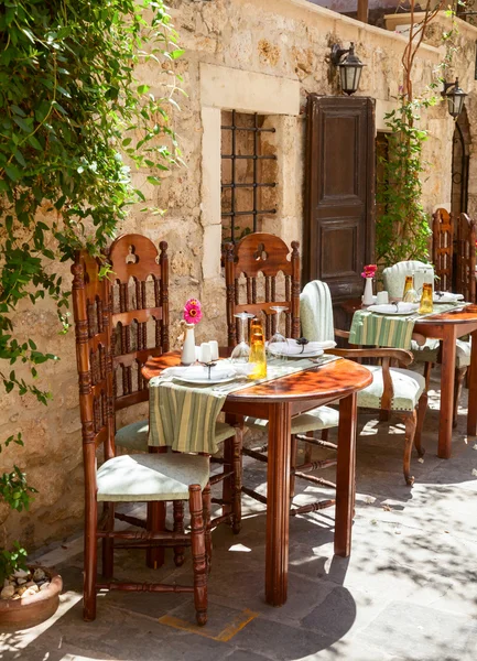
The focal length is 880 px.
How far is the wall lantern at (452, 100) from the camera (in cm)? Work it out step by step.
Endpoints: (444, 80), (459, 115)
Actual size ≈ 33.5 cm
Apparent size = √((459 − 444)² + (115 − 80)²) = 38 px
Distance = focal length × actual size ÷ apparent size = 880 × 33.5 ÷ 38 = 775.8 cm
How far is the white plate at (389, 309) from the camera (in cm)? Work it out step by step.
Endpoints: (366, 308), (417, 308)
Actual size ≈ 30.3 cm
Apparent size = 417 − 366 = 51 px
Distance = focal length × actual size ÷ apparent size = 880 × 30.3 ÷ 51 = 522.8 cm
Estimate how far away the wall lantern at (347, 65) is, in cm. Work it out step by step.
Endpoints: (335, 44), (353, 93)
Actual size ≈ 35.0 cm
Apparent size = √((353 − 335)² + (93 − 44)²) = 52 px
Distance = focal length × actual size ÷ apparent size = 880 × 35.0 ÷ 52 = 592.3 cm
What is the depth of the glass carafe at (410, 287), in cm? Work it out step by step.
Endpoints: (410, 275), (410, 302)
Actual size ≈ 16.9 cm
Apparent size = 302 − 275 = 27 px
Distance = focal length × actual size ÷ apparent size = 880 × 16.9 ÷ 27 = 550.8 cm
